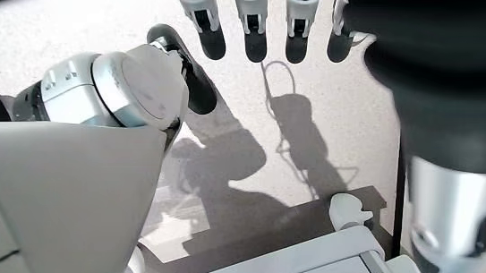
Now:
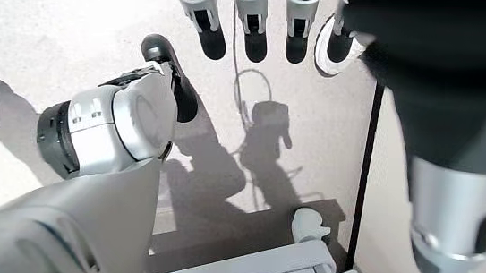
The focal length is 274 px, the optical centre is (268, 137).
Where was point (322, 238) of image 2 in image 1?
[365, 223]
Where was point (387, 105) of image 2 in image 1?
hidden
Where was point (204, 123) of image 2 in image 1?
[225, 115]
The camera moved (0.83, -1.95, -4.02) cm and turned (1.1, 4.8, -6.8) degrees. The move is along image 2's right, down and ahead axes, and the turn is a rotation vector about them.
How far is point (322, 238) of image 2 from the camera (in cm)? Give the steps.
Same point in image 1: (365, 223)
Lens distortion: small
Corrected for the turn = (365, 223) rotated by (-1.1, -4.8, 6.8) degrees = (330, 236)
Disparity in x = 330 - 322 = 8 px, too small to triangulate
Depth: about 74.5 cm
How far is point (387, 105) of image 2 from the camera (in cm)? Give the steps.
Same point in image 1: hidden, so can't triangulate
Depth: about 68.7 cm
